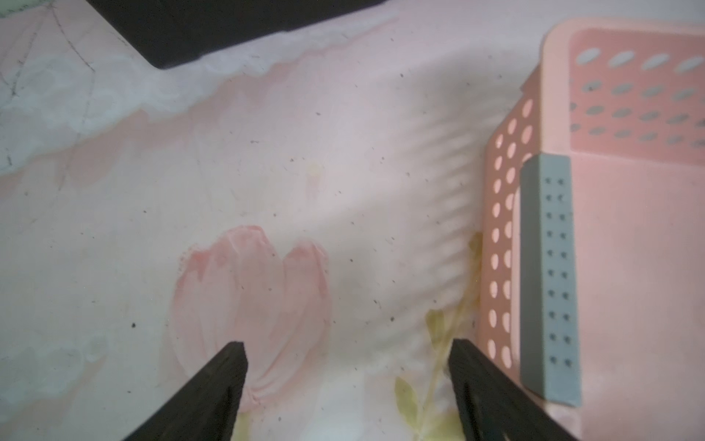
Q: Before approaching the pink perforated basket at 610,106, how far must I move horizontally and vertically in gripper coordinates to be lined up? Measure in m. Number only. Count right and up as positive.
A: (0.151, 0.076)
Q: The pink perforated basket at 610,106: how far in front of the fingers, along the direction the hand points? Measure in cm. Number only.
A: 9.1
